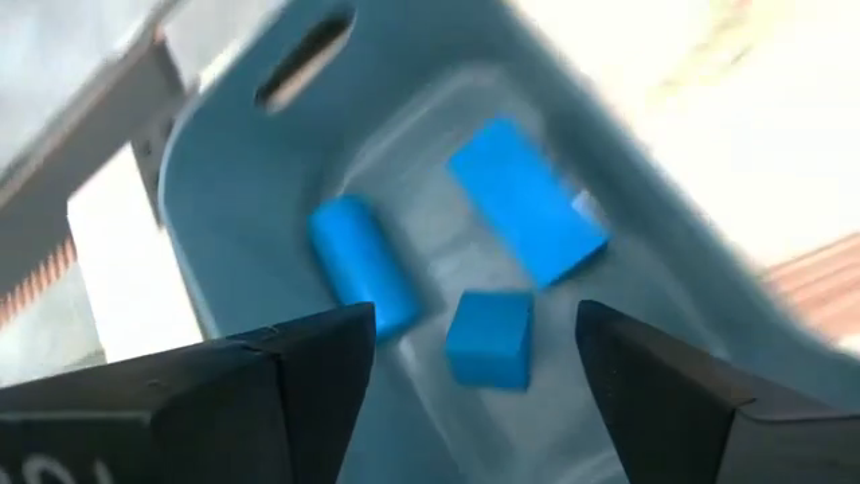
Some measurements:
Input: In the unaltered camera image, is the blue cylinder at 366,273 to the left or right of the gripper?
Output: left
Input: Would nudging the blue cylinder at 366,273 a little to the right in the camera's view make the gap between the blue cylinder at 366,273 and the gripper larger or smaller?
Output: smaller
